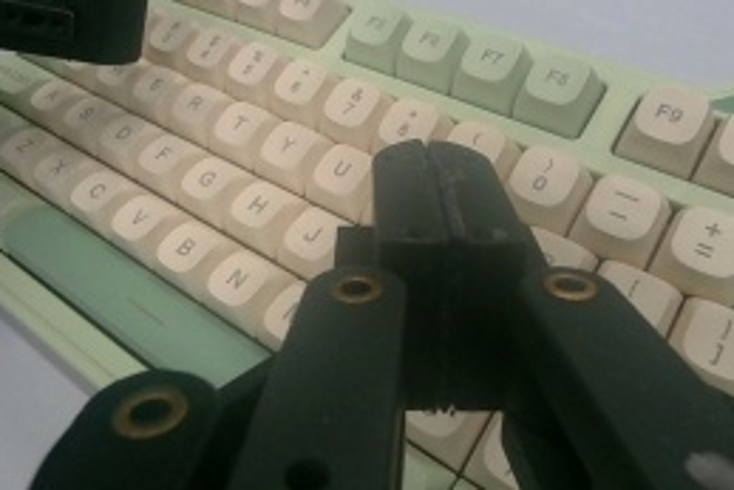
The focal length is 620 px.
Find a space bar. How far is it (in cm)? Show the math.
Pixel: (179, 338)
Edge pixels: (109, 332), (149, 273)
Size in the image = sqrt((149 - 109)^2 + (332 - 273)^2) = 71 px
Actual size: about 1.7 cm
Depth = focal length * actual size / size in the image = 620 * 1.7 / 71 = 14.8 cm
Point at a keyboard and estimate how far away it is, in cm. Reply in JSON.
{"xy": [134, 194], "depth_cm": 17.2}
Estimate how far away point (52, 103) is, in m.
0.199
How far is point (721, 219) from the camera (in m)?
0.128
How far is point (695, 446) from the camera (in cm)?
5.0
